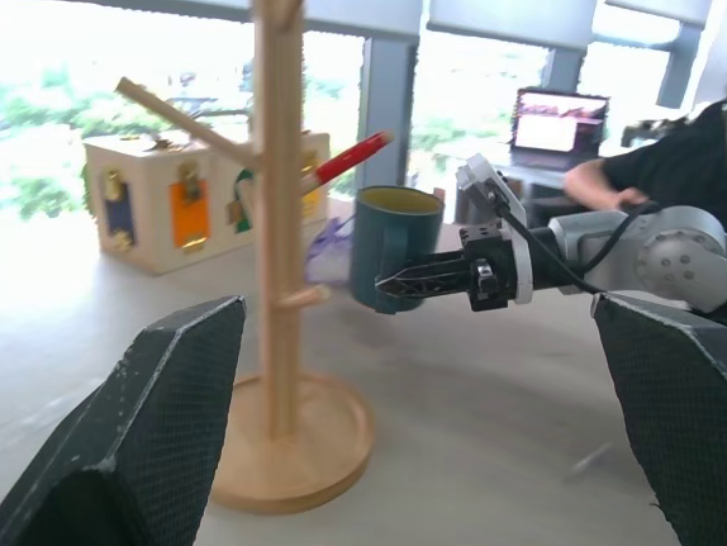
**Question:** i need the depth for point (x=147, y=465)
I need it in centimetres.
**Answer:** 6 cm

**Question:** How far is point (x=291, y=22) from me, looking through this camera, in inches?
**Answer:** 8 in

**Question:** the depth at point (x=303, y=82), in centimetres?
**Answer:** 22 cm

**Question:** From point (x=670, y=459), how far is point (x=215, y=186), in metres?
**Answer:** 0.49 m

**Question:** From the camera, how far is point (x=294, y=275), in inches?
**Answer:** 10 in

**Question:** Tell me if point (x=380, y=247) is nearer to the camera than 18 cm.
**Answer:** no

